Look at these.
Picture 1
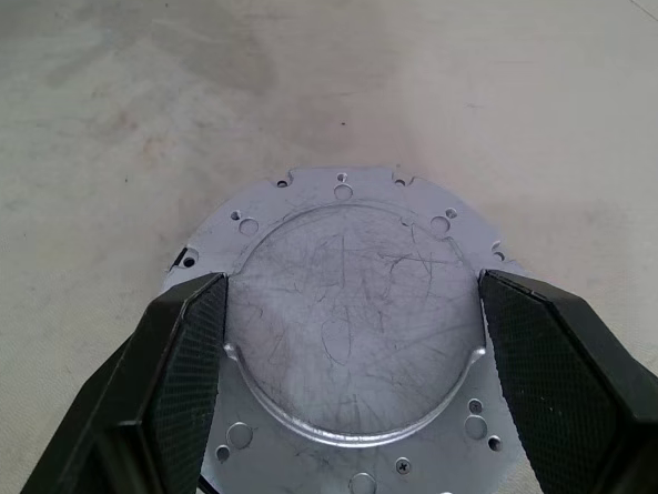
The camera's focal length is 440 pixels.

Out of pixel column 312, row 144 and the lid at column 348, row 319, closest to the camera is the lid at column 348, row 319.
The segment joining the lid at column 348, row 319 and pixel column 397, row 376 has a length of 15 millimeters.
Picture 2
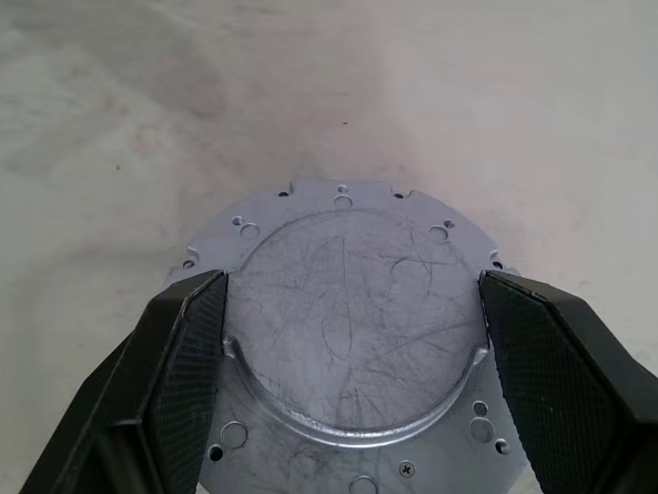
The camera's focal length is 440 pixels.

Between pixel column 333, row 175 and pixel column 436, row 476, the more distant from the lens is pixel column 333, row 175.
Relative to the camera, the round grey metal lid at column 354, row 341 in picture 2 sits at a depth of 89 millimeters.
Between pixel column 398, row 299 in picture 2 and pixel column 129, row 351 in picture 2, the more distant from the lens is pixel column 398, row 299 in picture 2.
